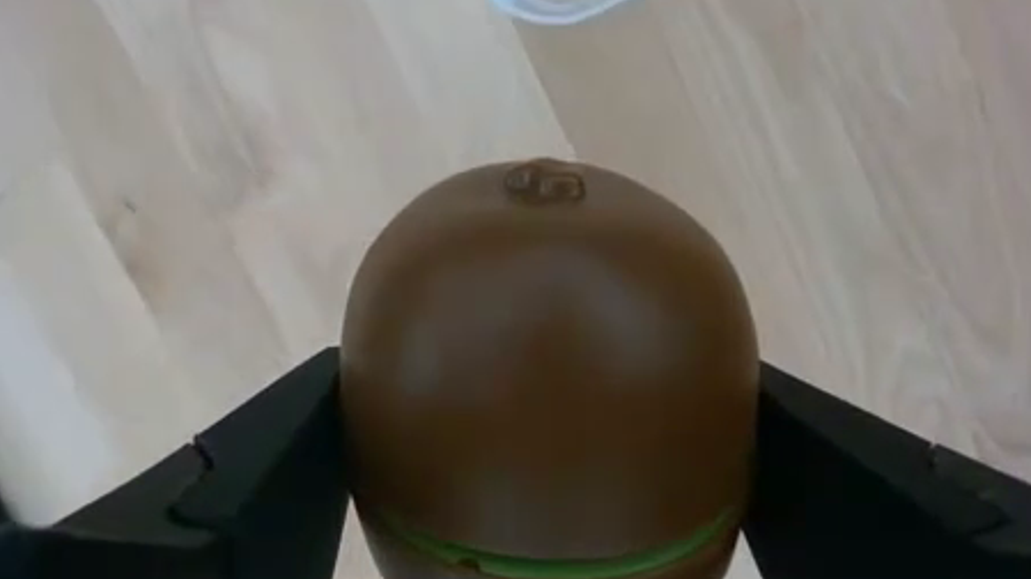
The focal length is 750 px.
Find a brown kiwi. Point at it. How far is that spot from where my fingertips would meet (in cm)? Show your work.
Where the fingertips would meet: at (550, 393), depth ≈ 11.0 cm
Brown kiwi: at (547, 382), depth ≈ 7.6 cm
Ahead = object depth - fingertip depth = 7.6 - 11.0 = -3.4 cm
Right of the fingertips ≈ -0.3 cm
Down from the fingertips ≈ -0.7 cm
Distance = √(ahead² + right² + down²) = √((-3.4)² + (-0.3)² + (-0.7)²) = 3.5 cm
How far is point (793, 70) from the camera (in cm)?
26.9
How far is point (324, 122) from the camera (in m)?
0.291
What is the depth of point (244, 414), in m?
0.084
